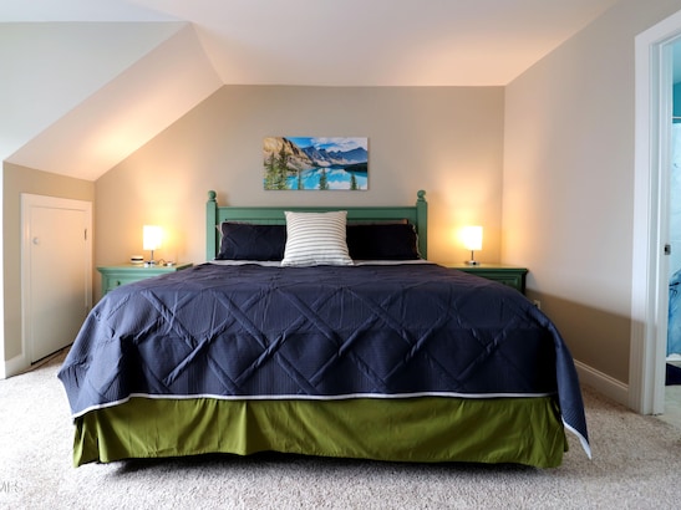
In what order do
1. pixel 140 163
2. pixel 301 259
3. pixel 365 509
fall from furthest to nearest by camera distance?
pixel 140 163
pixel 301 259
pixel 365 509

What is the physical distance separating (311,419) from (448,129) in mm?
2994

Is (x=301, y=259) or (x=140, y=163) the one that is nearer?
(x=301, y=259)

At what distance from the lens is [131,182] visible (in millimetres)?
3560

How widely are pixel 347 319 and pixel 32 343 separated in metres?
2.52

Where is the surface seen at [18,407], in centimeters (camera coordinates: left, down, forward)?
(177, 83, 213)

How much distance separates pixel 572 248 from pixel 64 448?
10.3 ft

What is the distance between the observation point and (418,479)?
1618 mm

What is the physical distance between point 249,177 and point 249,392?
2467 mm

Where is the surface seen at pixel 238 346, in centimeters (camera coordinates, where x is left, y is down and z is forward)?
(40, 36, 157)

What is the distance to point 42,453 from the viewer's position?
5.62 feet

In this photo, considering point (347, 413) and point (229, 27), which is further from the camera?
point (229, 27)

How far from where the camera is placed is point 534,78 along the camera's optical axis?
3.28 metres

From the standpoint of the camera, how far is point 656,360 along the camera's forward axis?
2222mm

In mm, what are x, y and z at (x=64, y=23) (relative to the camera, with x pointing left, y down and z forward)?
(1777, -1492, 2516)

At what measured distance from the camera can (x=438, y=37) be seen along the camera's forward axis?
2835mm

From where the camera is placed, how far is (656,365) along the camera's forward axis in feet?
7.31

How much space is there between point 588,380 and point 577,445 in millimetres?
922

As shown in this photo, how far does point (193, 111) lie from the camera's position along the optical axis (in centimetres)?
359

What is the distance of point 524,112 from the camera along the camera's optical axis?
3.45 m

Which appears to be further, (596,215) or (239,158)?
(239,158)

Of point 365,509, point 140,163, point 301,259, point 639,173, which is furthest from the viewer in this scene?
point 140,163

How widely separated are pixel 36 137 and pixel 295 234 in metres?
1.80
